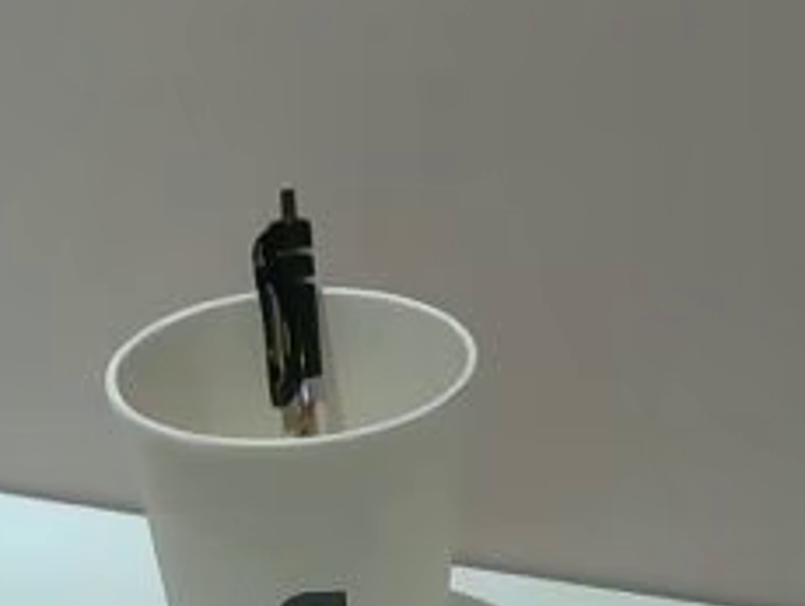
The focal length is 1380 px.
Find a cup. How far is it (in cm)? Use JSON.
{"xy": [267, 516], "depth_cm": 30.8}
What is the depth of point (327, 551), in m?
0.32
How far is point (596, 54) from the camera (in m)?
0.38
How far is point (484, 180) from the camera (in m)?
0.41
